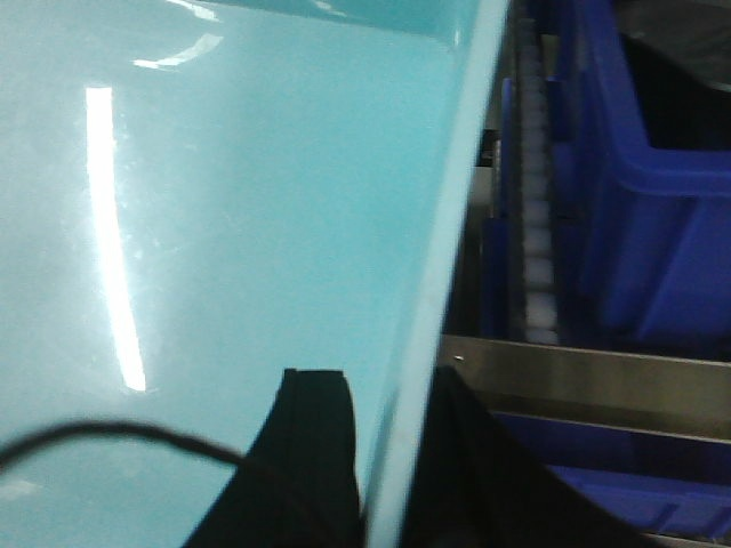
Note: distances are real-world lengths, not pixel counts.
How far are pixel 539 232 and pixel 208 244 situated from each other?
364 millimetres

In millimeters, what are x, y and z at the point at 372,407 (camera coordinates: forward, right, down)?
(170, 2, 45)

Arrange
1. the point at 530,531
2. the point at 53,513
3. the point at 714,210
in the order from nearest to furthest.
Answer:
the point at 530,531 < the point at 53,513 < the point at 714,210

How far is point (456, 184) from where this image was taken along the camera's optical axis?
12.5cm

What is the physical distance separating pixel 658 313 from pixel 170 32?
337 mm

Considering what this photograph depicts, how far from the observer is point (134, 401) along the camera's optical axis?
0.177 meters

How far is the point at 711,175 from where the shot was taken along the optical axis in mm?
272

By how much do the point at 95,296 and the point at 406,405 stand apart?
0.135m

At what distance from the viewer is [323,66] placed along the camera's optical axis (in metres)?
0.206

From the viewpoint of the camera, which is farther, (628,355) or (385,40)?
(628,355)

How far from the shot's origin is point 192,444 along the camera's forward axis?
6.80 inches

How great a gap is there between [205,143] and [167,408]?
0.294ft

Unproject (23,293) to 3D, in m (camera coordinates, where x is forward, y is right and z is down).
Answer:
(0.190, -0.113, 0.013)

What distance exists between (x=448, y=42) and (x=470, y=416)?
15.3 cm

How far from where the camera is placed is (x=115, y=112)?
0.664 feet

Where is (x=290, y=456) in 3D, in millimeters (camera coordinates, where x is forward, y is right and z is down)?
(80, -10, 28)

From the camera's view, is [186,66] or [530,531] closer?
[530,531]

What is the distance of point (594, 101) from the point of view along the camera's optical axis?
33.8cm

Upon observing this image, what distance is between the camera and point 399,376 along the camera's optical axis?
0.102m

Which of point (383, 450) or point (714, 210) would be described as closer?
point (383, 450)

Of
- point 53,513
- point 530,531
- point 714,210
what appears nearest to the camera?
point 530,531

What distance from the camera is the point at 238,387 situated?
0.180 m

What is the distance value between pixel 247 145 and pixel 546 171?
40.4cm
